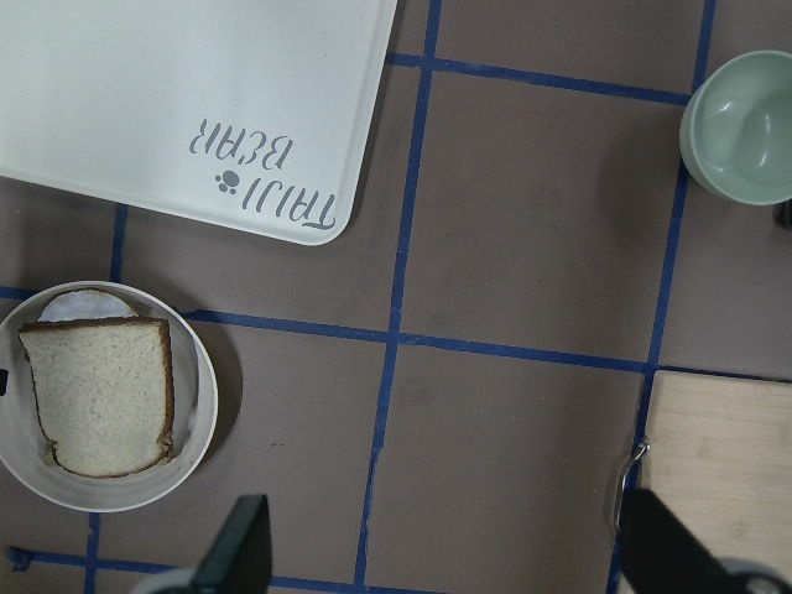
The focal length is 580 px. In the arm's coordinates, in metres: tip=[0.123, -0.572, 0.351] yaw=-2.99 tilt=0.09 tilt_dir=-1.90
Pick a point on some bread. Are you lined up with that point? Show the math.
Bread: at (103, 376)
Where the gripper would land: (398, 348)
Offset right in the picture ≈ -0.248 m
Offset up in the picture ≈ -0.014 m
Picture right, in the arm's axes = (cos(yaw), sin(yaw)) = (cos(-2.99), sin(-2.99)) = (-0.989, -0.151)
Picture up, in the arm's axes = (-sin(yaw), cos(yaw)) = (0.151, -0.989)
Move = offset right × picture right + offset up × picture up = -0.248 × (-0.989, -0.151) + (-0.014) × (0.151, -0.989) = (0.243, 0.051) m
New position = tip + move = (0.123, -0.572) + (0.243, 0.051) = (0.366, -0.521) m
Distance to move = √(0.243² + 0.051²) = 0.248 m
Lined up (within 0.02 m)? 0.248 ≥ 0.02, so no
